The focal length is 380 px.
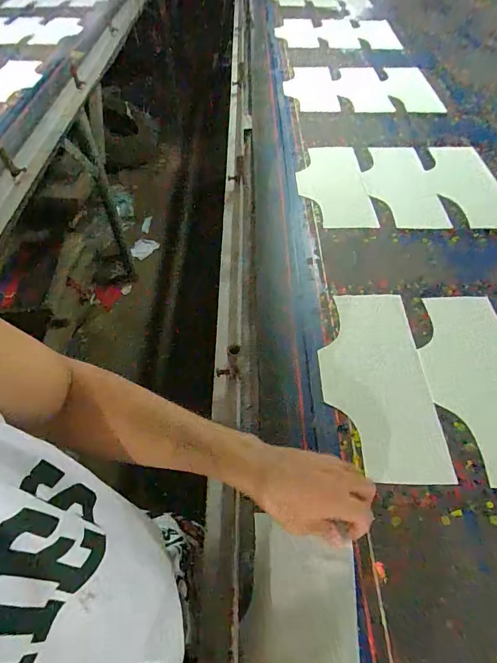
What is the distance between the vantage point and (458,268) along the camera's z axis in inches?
26.95

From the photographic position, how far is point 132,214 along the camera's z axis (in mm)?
2120

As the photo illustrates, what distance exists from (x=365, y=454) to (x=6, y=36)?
6.563 ft

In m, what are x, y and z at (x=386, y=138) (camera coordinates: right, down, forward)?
(0.351, -0.494, 0.972)

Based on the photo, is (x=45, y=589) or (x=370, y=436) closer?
(x=45, y=589)

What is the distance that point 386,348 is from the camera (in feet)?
1.897

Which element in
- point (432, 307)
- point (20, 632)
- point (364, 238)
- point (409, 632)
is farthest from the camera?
point (364, 238)

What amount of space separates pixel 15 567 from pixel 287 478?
0.809ft

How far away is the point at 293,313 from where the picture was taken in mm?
614

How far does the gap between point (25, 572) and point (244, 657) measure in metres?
0.297

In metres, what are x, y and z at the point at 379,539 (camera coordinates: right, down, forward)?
(0.145, 0.231, 0.425)

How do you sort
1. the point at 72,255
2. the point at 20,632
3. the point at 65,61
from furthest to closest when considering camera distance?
the point at 72,255 > the point at 65,61 > the point at 20,632

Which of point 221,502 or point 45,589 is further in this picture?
point 221,502

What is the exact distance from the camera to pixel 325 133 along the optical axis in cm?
98.7

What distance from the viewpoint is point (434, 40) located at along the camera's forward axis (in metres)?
1.744

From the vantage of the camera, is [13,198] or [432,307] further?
[13,198]

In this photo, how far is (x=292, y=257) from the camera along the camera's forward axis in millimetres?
701

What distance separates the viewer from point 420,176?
2.941 feet

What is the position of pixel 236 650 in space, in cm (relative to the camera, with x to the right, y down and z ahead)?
(-1.3, 32.6, 39.2)

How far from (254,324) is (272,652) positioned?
40.8 cm

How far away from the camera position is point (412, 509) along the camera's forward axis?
443mm

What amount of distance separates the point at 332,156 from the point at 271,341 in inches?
22.16

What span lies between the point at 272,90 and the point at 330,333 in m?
0.868
